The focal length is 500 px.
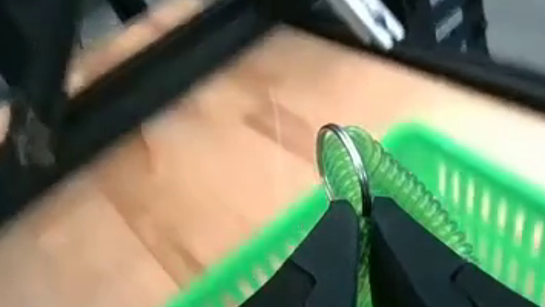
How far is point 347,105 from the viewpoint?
30.8cm

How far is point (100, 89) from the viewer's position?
1.261 ft

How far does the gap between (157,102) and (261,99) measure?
81 millimetres

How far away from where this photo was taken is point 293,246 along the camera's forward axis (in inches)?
7.23

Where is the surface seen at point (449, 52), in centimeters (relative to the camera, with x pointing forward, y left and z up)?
(30.4, -11.2, 6.4)

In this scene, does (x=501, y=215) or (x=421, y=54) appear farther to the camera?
(x=421, y=54)

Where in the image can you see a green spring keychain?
[393,194]

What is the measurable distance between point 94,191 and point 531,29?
5.216 feet

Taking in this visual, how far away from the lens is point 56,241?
0.311m

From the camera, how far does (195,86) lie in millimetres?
382

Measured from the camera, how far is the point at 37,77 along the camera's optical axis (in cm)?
31.5

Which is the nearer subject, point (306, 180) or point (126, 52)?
point (306, 180)

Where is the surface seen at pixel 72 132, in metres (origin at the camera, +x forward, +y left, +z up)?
(0.353, 0.136, 0.015)

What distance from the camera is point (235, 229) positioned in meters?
0.266

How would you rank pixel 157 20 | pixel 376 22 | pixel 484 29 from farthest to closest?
pixel 484 29 > pixel 157 20 > pixel 376 22

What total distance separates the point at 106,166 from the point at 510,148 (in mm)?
255

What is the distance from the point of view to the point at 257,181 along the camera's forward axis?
287 millimetres

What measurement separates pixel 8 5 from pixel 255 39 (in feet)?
1.639

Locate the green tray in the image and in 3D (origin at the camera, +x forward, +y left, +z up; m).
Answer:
(544, 235), at (0.154, -0.088, -0.027)
